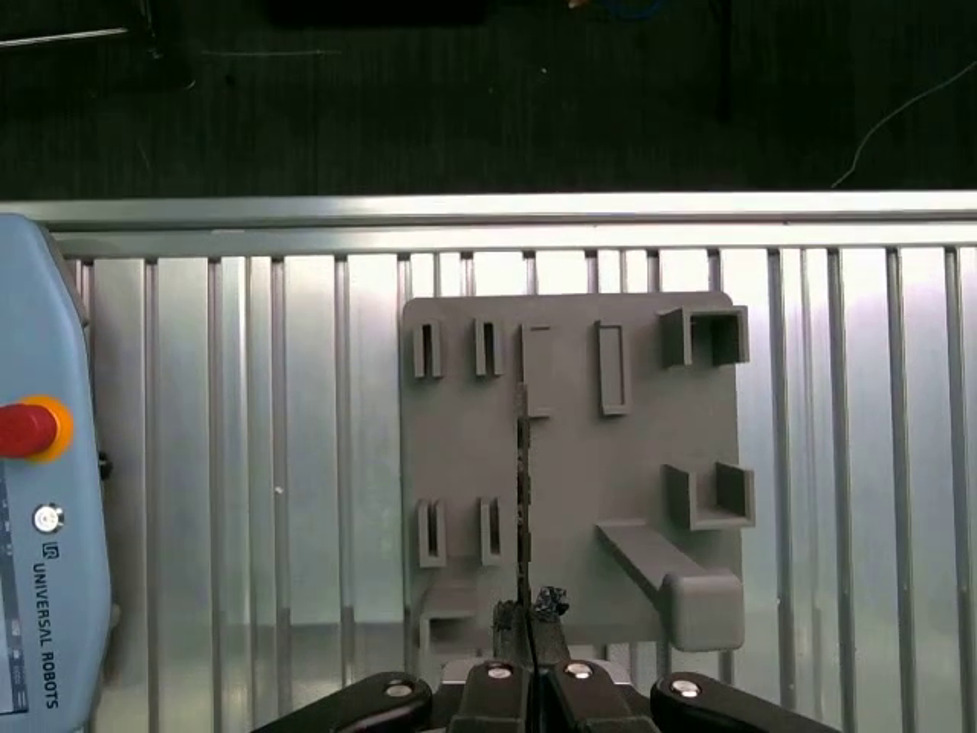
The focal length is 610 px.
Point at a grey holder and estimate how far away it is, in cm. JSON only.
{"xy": [643, 495], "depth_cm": 37.4}
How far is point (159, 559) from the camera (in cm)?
37.1
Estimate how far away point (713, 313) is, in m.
0.34
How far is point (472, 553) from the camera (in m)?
0.37
